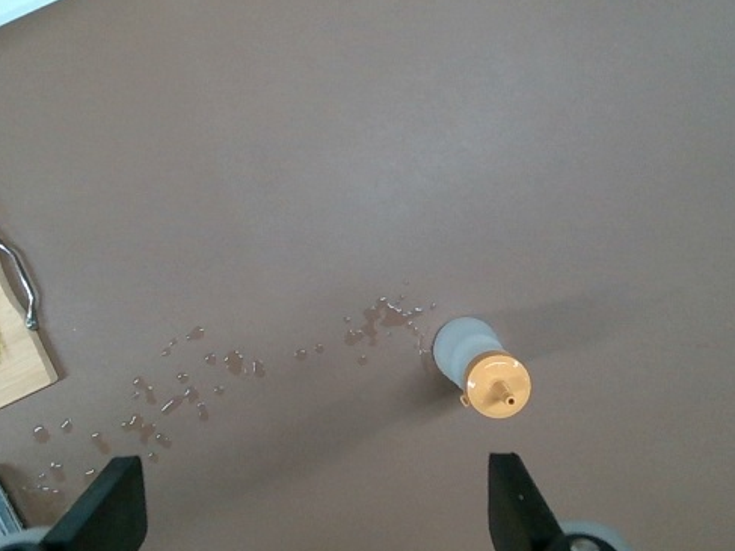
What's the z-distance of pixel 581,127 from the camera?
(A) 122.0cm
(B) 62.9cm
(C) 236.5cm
(B) 62.9cm

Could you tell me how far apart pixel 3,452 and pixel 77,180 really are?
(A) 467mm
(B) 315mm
(B) 315mm

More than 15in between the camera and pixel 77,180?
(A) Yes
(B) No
(A) Yes

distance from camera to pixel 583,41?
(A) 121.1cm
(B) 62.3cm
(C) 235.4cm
(B) 62.3cm

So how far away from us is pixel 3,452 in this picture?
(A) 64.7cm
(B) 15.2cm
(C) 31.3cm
(A) 64.7cm

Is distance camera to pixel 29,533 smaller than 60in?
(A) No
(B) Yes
(B) Yes

